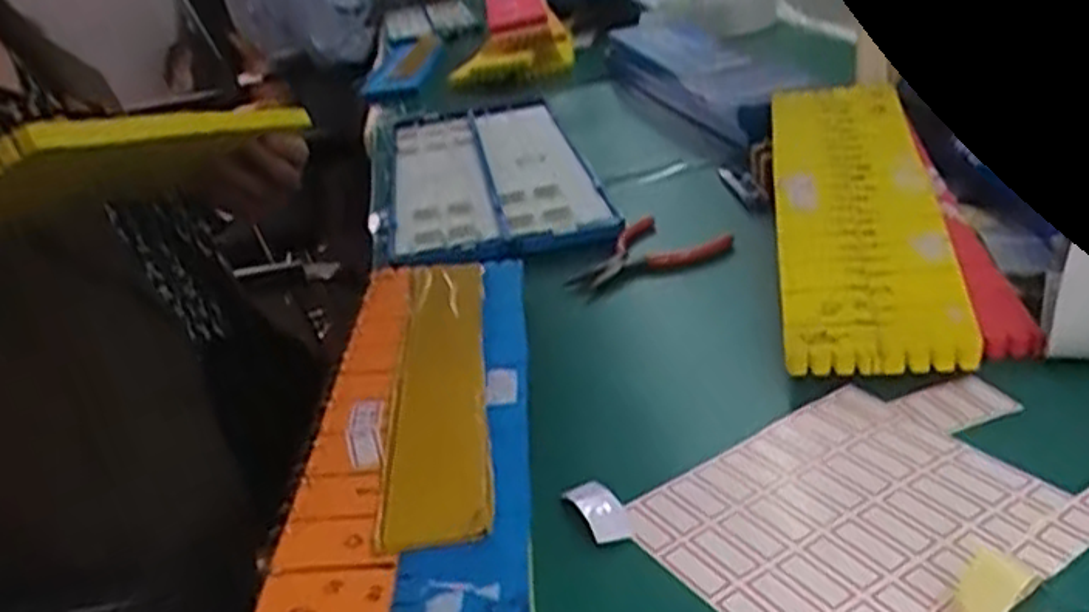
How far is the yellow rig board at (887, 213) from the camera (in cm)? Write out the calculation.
Edge pixels: (877, 85), (877, 374)
True size parallel to the image plane ~ 18.1 cm
Size in pixels = 374 - 85 = 289 px
Focal length ~ 940 px
Distance = focal length * true size / size in pixels = 940 * 18.1 / 289 = 58.9 cm
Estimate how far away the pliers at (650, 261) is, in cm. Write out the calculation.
Edge pixels: (564, 284), (733, 239)
True size parallel to the image plane ~ 11.8 cm
Size in pixels = sqrt((733 - 564)**2 + (284 - 239)**2) = 175 px
Distance = focal length * true size / size in pixels = 940 * 11.8 / 175 = 63.4 cm
